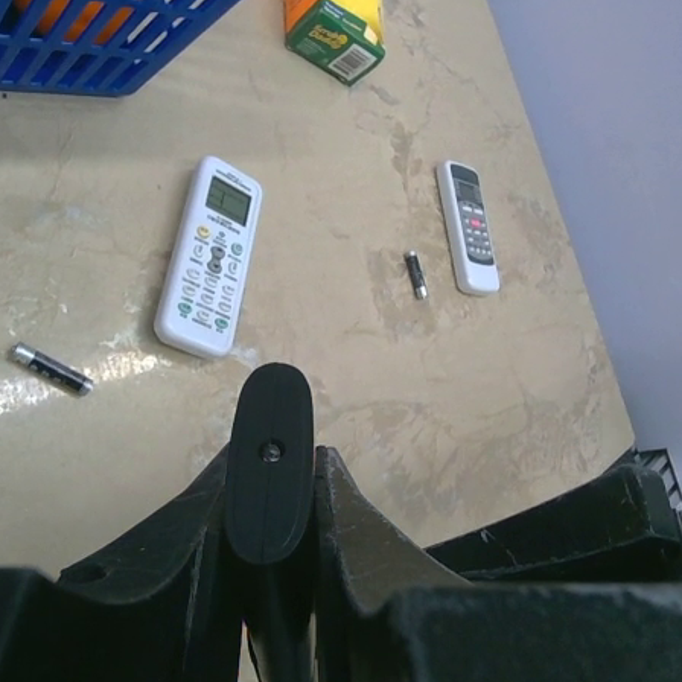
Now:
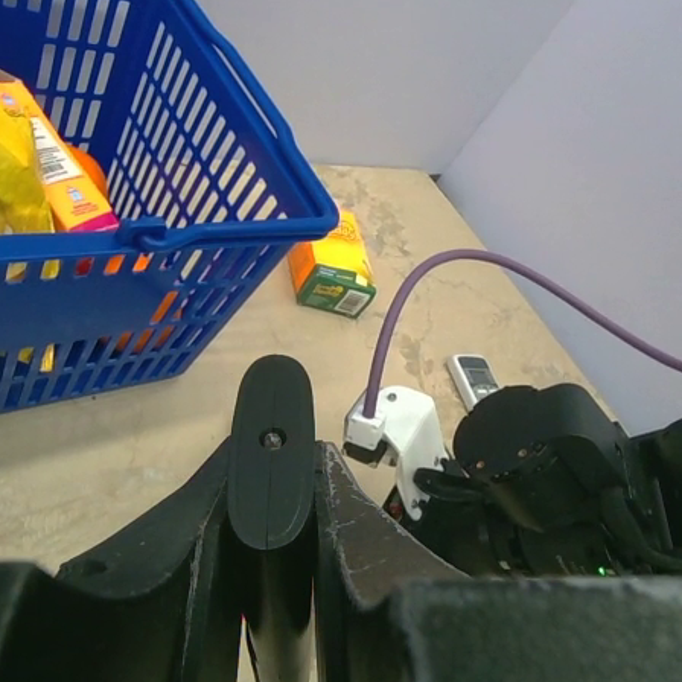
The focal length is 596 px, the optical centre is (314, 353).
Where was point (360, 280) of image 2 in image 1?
[368, 35]
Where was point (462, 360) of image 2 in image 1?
[454, 168]
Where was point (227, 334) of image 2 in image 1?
[193, 59]
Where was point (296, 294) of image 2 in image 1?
[285, 33]
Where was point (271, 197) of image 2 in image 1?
out of view
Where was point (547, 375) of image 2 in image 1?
[529, 210]
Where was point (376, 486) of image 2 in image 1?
[337, 287]
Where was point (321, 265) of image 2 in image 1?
[328, 0]
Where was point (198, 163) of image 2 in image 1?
out of view
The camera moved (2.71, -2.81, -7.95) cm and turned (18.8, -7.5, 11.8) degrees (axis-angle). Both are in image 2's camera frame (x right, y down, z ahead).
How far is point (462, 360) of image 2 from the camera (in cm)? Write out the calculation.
In image 1: (454, 168)
Lens distortion: small
With the camera's turn undone = (454, 168) rotated by (-18.8, 7.5, -11.8) degrees = (509, 333)
Disparity in x = 509 − 462 = 47 px
Pixels from centre = 509 − 314 = 195 px
Depth = (focal length × move right − pixels from centre × move ahead) / disparity = (596 × 2.71 − 195 × (-7.95)) / 47 = (1615.16 − (-1550.25)) / 47 = 3165.41 / 47 = 67.3 cm
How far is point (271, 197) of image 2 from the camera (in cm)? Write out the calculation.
In image 1: out of view, so can't triangulate
Depth by eye ≈ 39.8 cm
